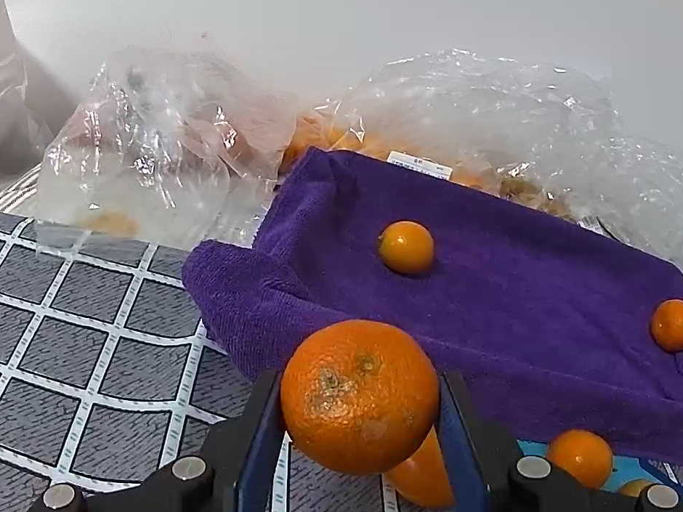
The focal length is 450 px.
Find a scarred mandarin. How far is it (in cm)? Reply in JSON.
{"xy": [360, 395], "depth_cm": 9.8}
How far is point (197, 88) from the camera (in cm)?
30.9
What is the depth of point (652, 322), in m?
0.293
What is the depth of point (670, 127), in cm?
44.8
